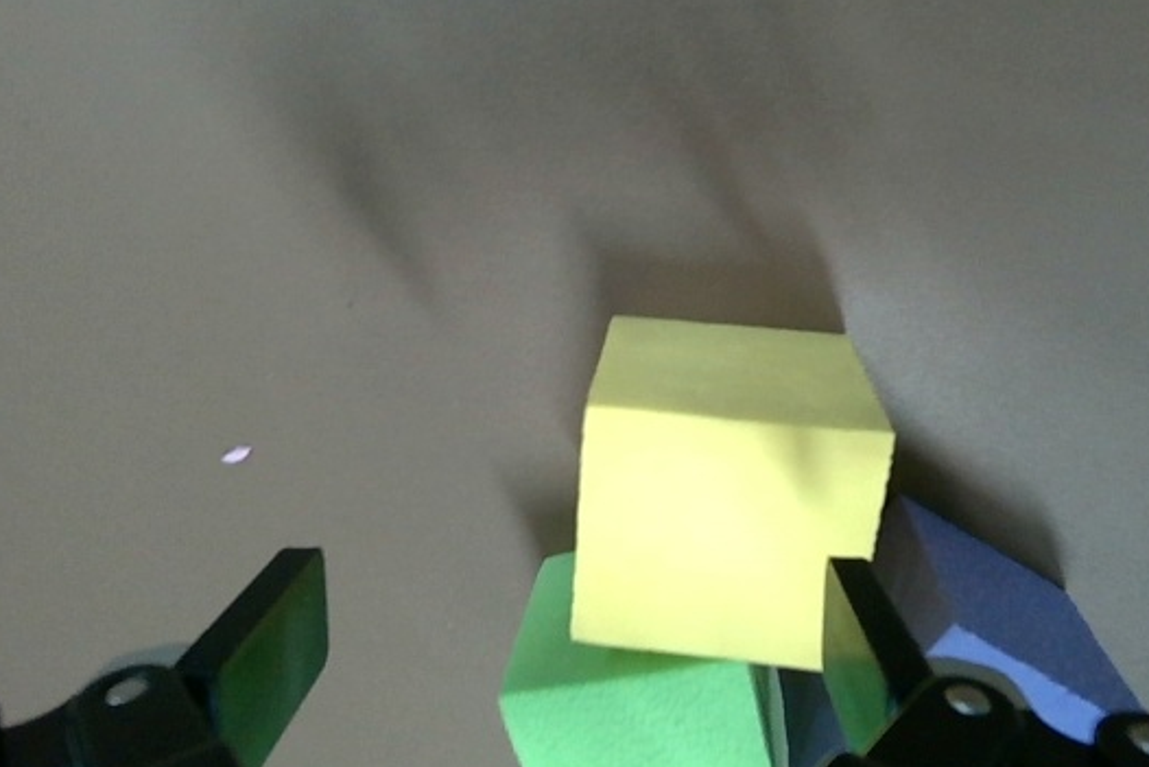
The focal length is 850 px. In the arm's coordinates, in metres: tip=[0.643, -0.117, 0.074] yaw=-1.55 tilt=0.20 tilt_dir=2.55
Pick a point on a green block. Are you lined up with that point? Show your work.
Green block: at (606, 720)
Spot straight below the gripper: (594, 537)
Offset right in the image ≈ 0.002 m
Offset up in the image ≈ -0.050 m
Image right, in the arm's axes = (cos(yaw), sin(yaw)) = (cos(-1.55), sin(-1.55)) = (0.021, -1.000)
Image up, in the arm's axes = (-sin(yaw), cos(yaw)) = (1.000, 0.021)
Move = offset right × image right + offset up × image up = 0.002 × (0.021, -1.000) + (-0.050) × (1.000, 0.021) = (-0.050, -0.003) m
Goal = tip + move = (0.643, -0.117) + (-0.050, -0.003) = (0.593, -0.120) m
Length of the move = √((-0.050)² + (-0.003)²) = 0.050 m
Lined up (within 0.02 m)? 0.050 ≥ 0.02, so no
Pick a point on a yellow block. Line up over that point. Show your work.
Yellow block: at (737, 440)
Spot straight below the gripper: (594, 537)
Offset right in the image ≈ 0.031 m
Offset up in the image ≈ 0.023 m
Image right, in the arm's axes = (cos(yaw), sin(yaw)) = (cos(-1.55), sin(-1.55)) = (0.021, -1.000)
Image up, in the arm's axes = (-sin(yaw), cos(yaw)) = (1.000, 0.021)
Move = offset right × image right + offset up × image up = 0.031 × (0.021, -1.000) + 0.023 × (1.000, 0.021) = (0.024, -0.031) m
Goal = tip + move = (0.643, -0.117) + (0.024, -0.031) = (0.667, -0.148) m
Length of the move = √(0.024² + (-0.031)²) = 0.039 m
Already lined up (within 0.02 m)? 0.039 ≥ 0.02, so no
